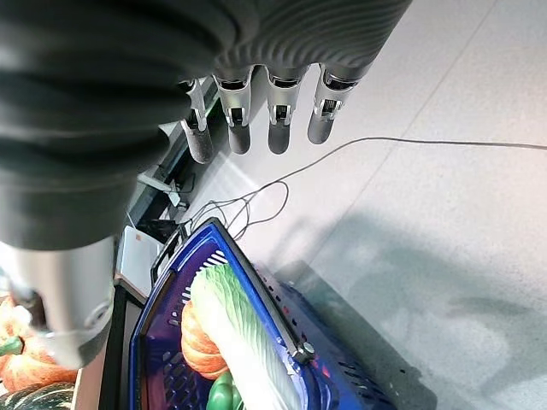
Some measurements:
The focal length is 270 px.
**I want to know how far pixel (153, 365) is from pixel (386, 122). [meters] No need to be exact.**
0.85 meters.

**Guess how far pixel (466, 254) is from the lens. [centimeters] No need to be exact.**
53 centimeters.

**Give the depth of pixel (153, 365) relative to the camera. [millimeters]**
537 millimeters.

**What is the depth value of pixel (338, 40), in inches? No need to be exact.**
3 inches.

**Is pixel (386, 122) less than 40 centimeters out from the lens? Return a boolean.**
False

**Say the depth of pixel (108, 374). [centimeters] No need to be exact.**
49 centimeters.

